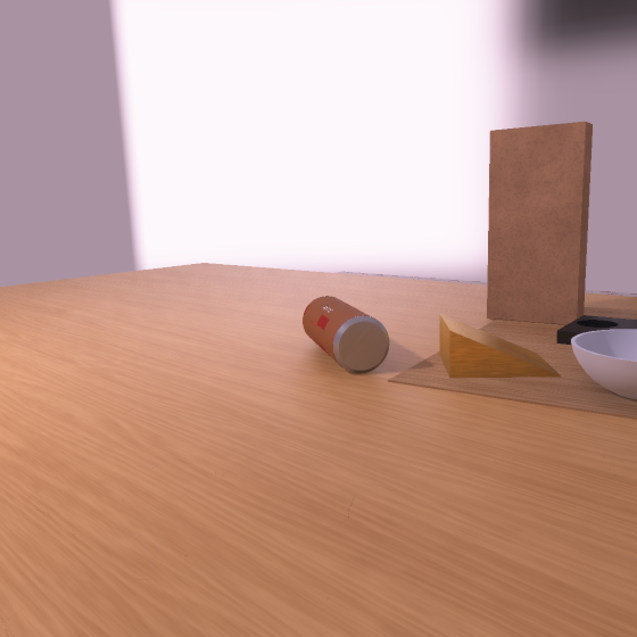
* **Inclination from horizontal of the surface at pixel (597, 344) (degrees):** 67
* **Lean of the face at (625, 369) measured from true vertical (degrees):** 20
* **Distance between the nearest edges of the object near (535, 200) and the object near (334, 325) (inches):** 7.8
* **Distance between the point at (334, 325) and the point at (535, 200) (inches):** 12.4
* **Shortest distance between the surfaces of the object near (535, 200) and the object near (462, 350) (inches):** 5.6
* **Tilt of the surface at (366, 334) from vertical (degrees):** 0
